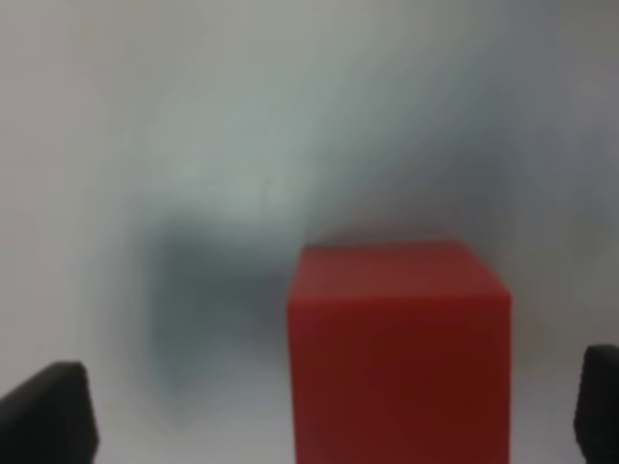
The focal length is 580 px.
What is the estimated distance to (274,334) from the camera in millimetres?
125

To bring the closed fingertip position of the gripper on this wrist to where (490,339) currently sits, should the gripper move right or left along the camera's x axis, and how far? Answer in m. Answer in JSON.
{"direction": "right", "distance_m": 0.026}

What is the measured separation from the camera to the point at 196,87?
0.382ft

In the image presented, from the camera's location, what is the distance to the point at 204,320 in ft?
0.410

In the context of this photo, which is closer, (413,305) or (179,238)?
(413,305)

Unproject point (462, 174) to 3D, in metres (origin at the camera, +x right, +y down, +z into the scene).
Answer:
(0.031, -0.012, 0.115)

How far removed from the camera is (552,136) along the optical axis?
0.114 metres

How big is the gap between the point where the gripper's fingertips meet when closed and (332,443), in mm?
20

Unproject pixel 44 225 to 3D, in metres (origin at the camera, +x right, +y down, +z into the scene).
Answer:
(-0.055, -0.002, 0.123)

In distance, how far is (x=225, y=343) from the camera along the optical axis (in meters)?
0.126

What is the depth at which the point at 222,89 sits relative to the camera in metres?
0.116

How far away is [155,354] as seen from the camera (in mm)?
127

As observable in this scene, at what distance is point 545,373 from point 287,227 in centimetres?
6.2

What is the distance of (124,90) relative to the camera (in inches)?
4.61

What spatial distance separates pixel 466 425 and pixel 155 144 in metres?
0.079

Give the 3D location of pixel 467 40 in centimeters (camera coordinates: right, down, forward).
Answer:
(3.1, -3.7, 11.3)

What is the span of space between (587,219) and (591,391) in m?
0.033

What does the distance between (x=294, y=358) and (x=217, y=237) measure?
35 millimetres

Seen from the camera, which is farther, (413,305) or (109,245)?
(109,245)

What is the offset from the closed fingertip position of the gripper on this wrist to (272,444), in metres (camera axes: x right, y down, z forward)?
(-0.012, 0.015, 0.009)

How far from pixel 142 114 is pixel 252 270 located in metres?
0.039

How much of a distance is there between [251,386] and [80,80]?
0.072 m

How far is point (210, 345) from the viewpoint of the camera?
126 mm
